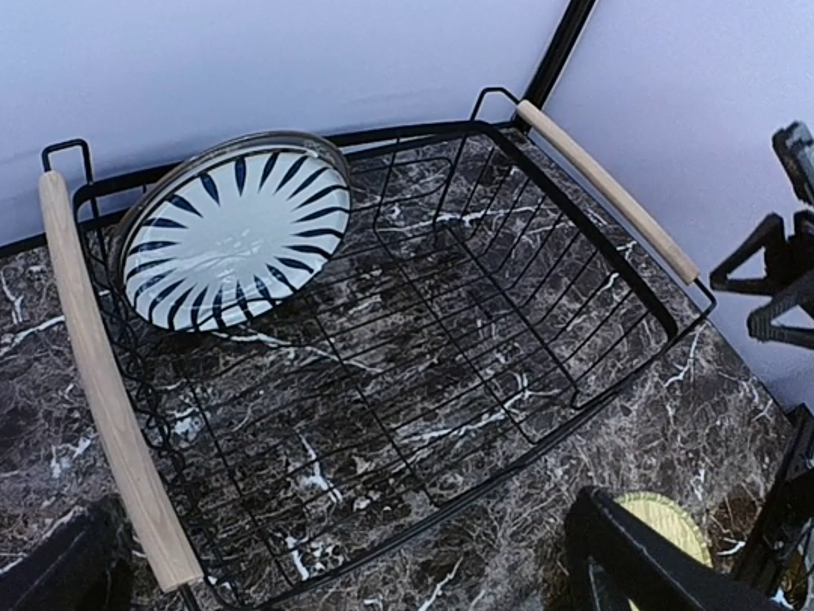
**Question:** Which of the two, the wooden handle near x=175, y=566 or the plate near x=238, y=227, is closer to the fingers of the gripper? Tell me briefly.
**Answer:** The wooden handle is the nearer one.

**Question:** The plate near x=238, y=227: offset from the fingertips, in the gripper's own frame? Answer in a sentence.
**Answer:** It's 8.3 cm left, 5.6 cm down and 31.4 cm forward in the gripper's frame.

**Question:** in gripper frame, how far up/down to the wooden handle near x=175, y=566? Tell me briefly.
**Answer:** It's 8.8 cm down.

